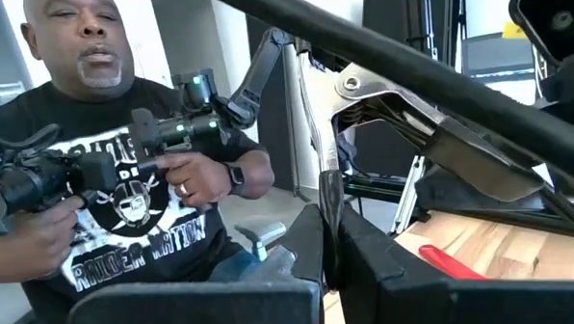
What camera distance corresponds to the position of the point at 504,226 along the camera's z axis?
49.6 centimetres

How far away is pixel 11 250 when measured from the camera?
13.79 inches

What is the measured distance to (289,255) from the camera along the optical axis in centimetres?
6.8

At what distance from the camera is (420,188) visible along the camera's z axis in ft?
0.43

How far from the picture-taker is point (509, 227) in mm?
490

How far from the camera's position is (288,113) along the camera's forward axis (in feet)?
8.89

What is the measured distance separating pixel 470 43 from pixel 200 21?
90.54 inches

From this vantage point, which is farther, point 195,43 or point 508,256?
point 195,43

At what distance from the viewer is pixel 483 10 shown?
6.415ft

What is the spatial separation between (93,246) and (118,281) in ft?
0.29

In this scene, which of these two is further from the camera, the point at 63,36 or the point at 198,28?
the point at 198,28

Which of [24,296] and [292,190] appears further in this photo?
[292,190]

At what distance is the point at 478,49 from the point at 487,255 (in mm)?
2101

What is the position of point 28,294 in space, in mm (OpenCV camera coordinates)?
(-512, 262, 628)

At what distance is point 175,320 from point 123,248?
0.72 m

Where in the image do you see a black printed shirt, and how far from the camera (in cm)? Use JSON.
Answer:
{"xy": [128, 221], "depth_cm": 66.0}

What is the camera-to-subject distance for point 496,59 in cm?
201.0

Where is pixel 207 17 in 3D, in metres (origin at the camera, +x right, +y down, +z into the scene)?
(-0.753, -1.367, 2.983)
